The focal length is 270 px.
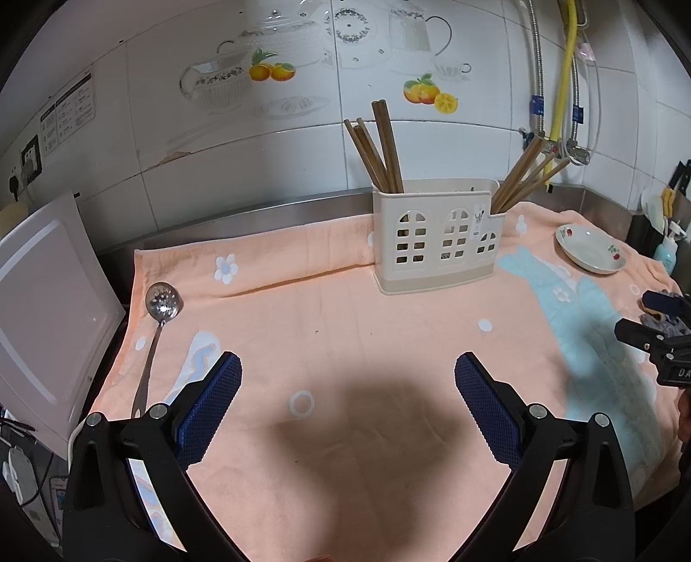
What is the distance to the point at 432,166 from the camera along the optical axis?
40.5 cm

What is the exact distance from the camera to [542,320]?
0.290m

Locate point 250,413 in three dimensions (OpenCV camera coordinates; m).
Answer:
(-0.096, 0.132, 0.226)

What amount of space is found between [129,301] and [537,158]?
2.857 feet

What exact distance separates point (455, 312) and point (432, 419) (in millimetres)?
156

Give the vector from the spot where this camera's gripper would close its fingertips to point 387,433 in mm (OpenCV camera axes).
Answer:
(35, 100, 74)

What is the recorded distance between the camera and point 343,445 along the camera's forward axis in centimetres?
19.8

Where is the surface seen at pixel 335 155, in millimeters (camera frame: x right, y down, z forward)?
(-19, -185, 369)

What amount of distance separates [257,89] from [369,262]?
315 millimetres

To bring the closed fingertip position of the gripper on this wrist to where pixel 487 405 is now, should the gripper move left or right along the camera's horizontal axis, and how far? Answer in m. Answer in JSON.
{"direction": "right", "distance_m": 0.049}

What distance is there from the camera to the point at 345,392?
245mm

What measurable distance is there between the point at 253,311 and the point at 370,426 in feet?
0.740

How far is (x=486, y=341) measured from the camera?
0.914 ft

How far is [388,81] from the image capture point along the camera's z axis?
314mm

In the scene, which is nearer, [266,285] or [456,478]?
[456,478]

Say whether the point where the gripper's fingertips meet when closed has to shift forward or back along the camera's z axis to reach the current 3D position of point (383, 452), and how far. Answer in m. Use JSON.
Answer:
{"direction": "forward", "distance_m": 0.059}

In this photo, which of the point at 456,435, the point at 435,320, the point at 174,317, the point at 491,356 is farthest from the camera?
the point at 174,317

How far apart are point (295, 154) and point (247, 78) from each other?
0.142m

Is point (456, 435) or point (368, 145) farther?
point (368, 145)

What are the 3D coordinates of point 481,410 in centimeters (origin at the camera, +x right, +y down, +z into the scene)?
(4.9, 4.8, 8.1)

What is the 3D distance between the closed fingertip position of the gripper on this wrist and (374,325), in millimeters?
192

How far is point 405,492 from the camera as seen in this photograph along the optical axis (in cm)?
15.6

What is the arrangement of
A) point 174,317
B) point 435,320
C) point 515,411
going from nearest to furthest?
point 515,411 → point 435,320 → point 174,317

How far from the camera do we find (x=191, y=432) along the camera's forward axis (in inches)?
2.47

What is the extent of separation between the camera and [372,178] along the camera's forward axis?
11.59 inches

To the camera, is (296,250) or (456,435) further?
(296,250)

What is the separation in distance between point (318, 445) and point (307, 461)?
19 mm
